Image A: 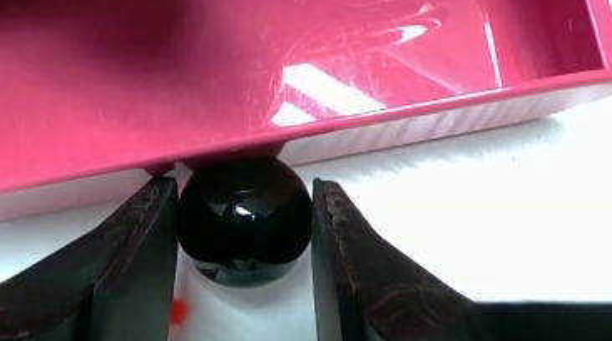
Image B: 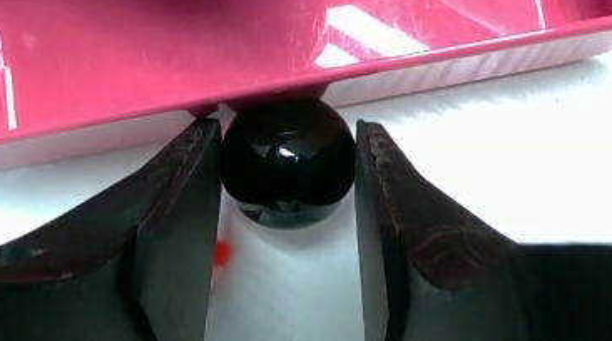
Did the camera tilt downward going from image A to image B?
Yes.
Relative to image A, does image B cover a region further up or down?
Down.
